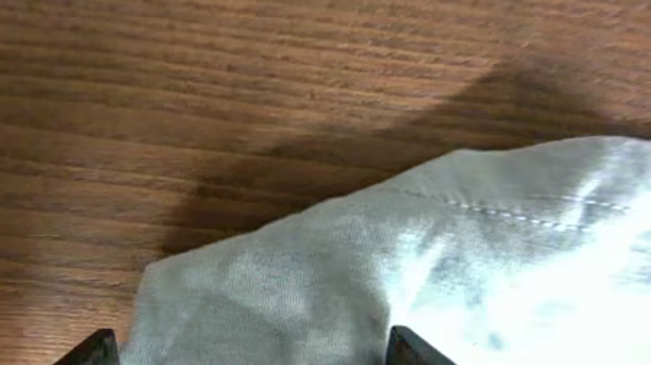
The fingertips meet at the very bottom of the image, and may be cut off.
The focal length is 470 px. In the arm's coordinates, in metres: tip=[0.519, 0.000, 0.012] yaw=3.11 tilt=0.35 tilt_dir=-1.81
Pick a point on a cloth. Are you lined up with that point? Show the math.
Cloth: pixel (534, 251)
Where the gripper would land: (250, 345)
Gap right in the image ≈ 0.063 m
Gap up in the image ≈ 0.019 m
Image right, in the arm's axes = (cos(yaw), sin(yaw)) = (cos(3.11), sin(3.11)) = (-1.000, 0.032)
Image up, in the arm's axes = (-sin(yaw), cos(yaw)) = (-0.032, -1.000)
Move = gap right × image right + gap up × image up = 0.063 × (-1.000, 0.032) + 0.019 × (-0.032, -1.000) = (-0.064, -0.017) m
New position = tip + move = (0.519, 0.000) + (-0.064, -0.017) = (0.455, -0.017) m
Length of the move = √((-0.064)² + (-0.017)²) = 0.066 m
Lined up (within 0.02 m)? 0.066 ≥ 0.02, so no
